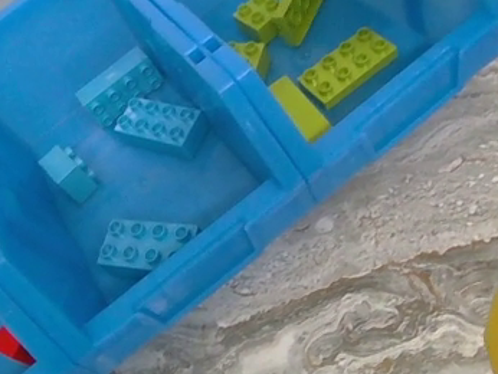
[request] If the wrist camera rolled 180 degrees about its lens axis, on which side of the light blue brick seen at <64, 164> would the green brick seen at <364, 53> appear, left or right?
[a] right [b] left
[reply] b
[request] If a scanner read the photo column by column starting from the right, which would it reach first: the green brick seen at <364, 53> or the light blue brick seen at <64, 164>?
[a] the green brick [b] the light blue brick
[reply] a
